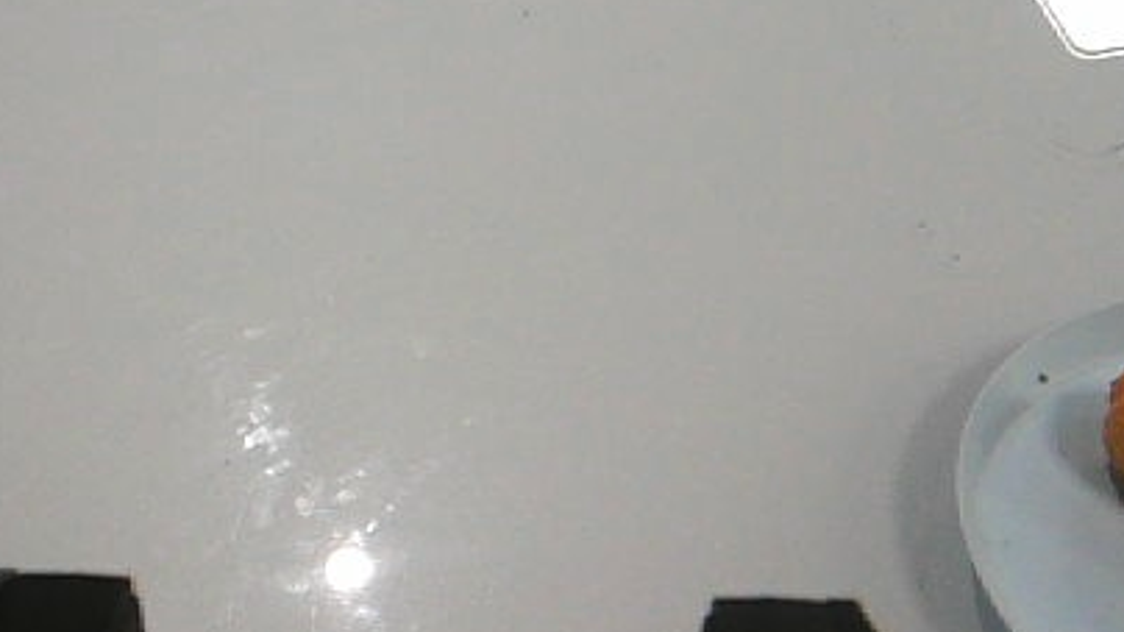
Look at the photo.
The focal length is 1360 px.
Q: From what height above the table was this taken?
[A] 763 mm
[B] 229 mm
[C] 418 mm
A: C
